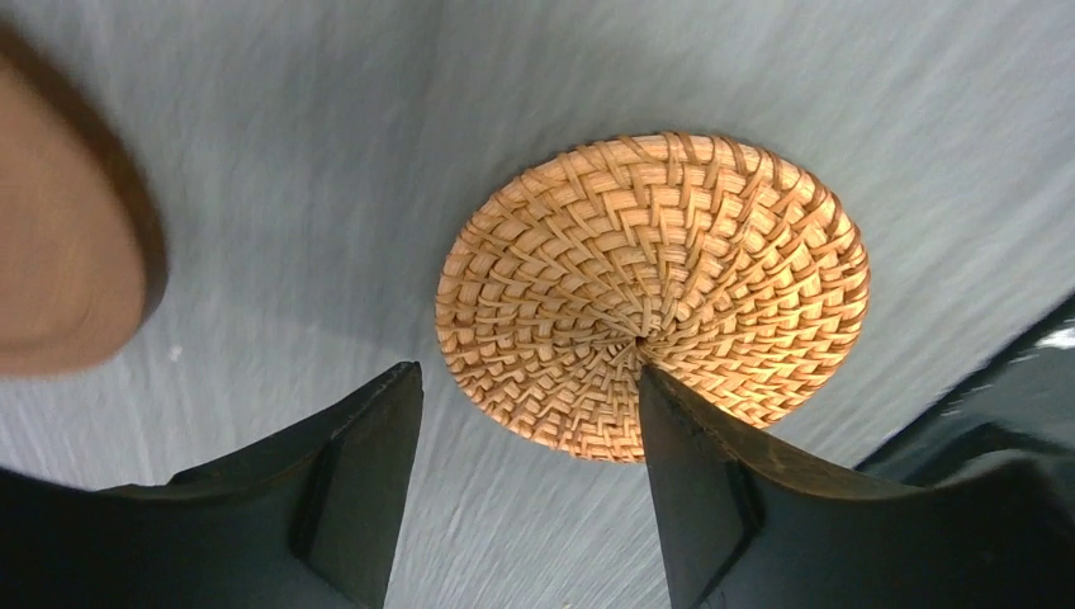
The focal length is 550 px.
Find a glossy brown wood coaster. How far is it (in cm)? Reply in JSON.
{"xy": [84, 265], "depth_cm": 12.6}
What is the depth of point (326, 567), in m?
0.08
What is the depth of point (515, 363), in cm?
14.4
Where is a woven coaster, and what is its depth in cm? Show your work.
Location: (666, 253)
Edges: (443, 350), (858, 235)
Span in pixels = √((858 − 443)² + (350 − 235)²) = 431 px
Actual span ≈ 10.1 cm
Distance from the camera = focal length × actual span ÷ span in pixels = 550 × 10.1 ÷ 431 = 12.9 cm
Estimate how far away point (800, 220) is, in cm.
11.8
